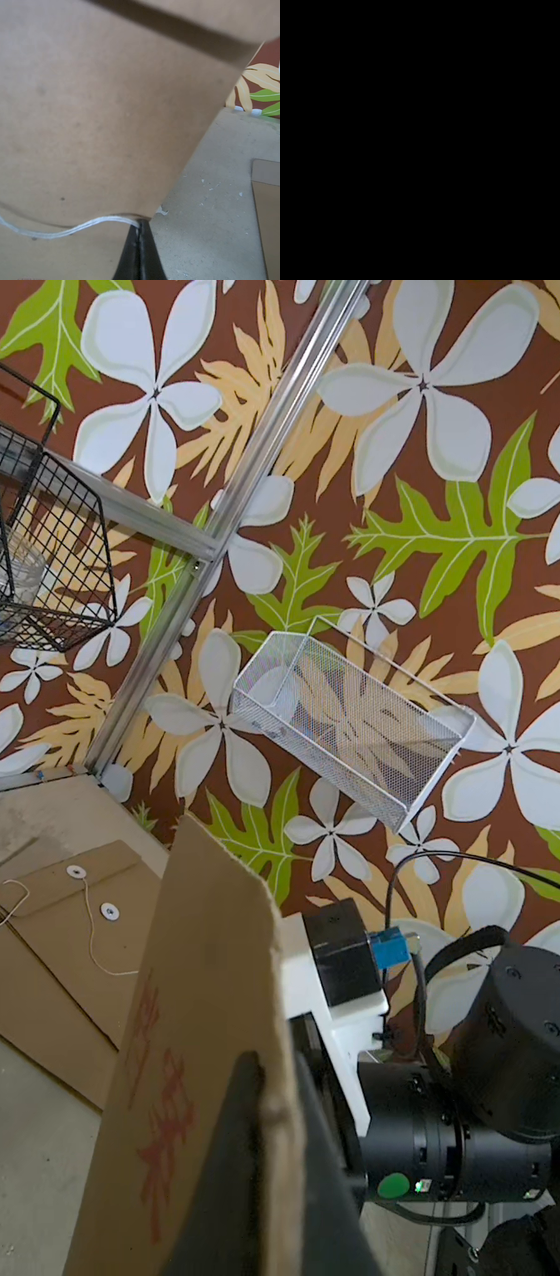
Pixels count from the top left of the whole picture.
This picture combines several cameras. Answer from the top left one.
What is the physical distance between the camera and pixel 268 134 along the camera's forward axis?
0.39 meters

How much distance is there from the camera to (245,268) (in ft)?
0.80

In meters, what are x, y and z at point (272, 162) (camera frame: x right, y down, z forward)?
(0.287, 0.044, 0.342)

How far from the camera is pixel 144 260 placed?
2.57 inches

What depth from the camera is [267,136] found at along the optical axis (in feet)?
1.28

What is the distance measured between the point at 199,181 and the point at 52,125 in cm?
33.2

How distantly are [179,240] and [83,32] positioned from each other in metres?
0.31

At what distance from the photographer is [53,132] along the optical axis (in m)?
0.06

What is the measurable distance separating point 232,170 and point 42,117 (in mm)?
377

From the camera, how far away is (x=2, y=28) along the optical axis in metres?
0.04

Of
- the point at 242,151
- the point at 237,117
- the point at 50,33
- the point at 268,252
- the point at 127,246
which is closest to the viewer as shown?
the point at 50,33

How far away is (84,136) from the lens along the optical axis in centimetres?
6.2

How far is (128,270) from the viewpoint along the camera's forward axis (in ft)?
0.20

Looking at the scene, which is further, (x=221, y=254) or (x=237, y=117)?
(x=237, y=117)

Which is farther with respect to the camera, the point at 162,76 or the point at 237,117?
the point at 237,117

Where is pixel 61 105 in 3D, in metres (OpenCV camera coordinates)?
(-0.028, -0.011, 0.055)

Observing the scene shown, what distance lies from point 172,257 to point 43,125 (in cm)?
28.9
